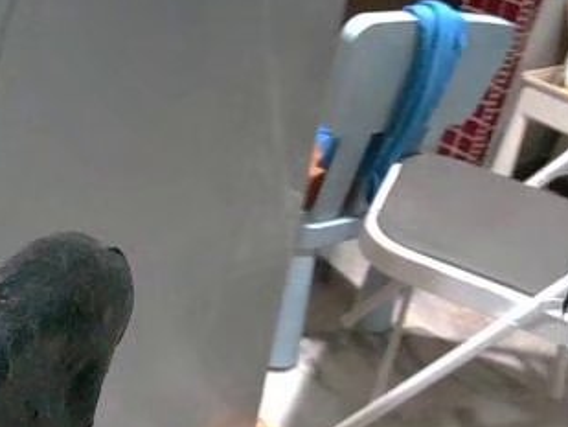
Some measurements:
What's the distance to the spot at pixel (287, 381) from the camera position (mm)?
1270 mm
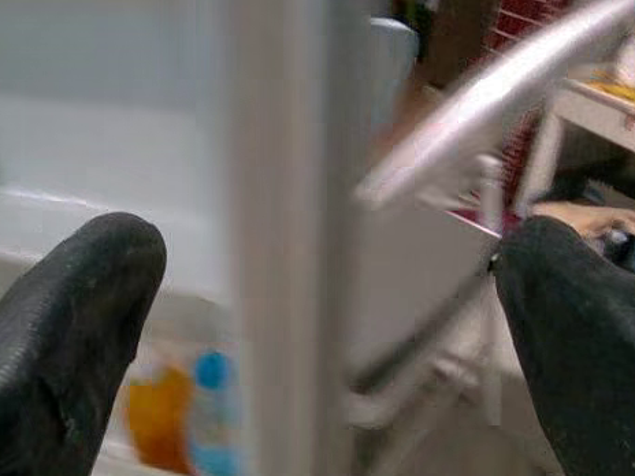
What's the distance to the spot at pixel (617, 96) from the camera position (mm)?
1264 mm
